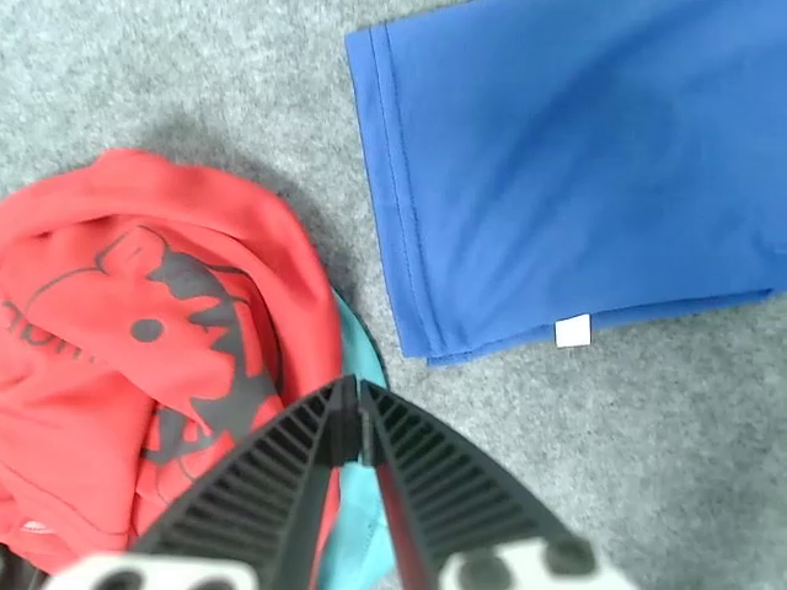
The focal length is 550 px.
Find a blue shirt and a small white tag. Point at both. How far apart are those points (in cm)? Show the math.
Blue shirt: at (590, 160), depth ~ 23.5 cm
Small white tag: at (572, 331), depth ~ 24.6 cm
Offset across the image ~ 7.3 cm
Depth offset = 24.6 - 23.5 = 1.1 cm
Total distance = sqrt(offset across the image**2 + depth offset**2) = sqrt(7.3**2 + 1.1**2) = 7.4 cm
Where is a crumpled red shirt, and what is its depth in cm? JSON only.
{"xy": [123, 320], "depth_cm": 19.7}
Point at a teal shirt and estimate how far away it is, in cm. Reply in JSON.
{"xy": [354, 347], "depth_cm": 25.3}
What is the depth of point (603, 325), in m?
0.244
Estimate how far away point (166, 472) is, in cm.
21.0
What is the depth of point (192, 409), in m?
0.193
